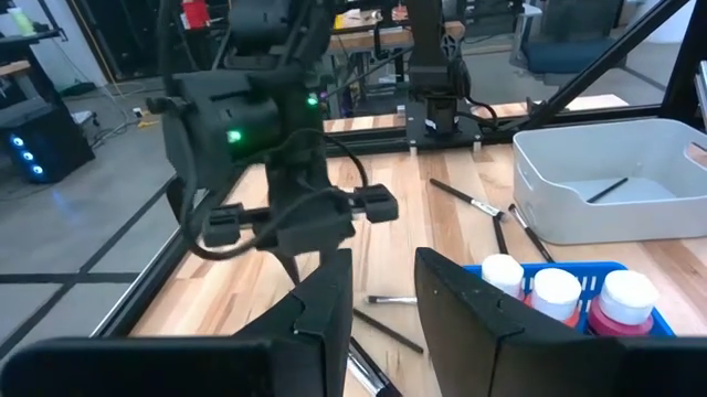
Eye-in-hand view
Input: Tell me the distance from the viewpoint to the spot at (165, 104). Use inches.
Output: 9 in
Input: For this image, determine the depth of the spot at (38, 70). Use inches.
Output: 124 in
Input: What's the depth of the spot at (221, 292) in this frame? Use inches.
Output: 16 in
Input: Of the spot at (320, 45) and the spot at (570, 238), is the latter farther from the camera? Return a boolean.
Output: True
Input: Estimate, in the real 3D scene, the distance from the spot at (165, 104) to the spot at (570, 238). Use inches.
Output: 16 in
Input: Depth reading at the spot at (209, 246)? Use inches.
Output: 12 in
Input: Estimate, in the real 3D scene, the distance from the spot at (209, 246) to the spot at (38, 70). Use inches.
Output: 161 in
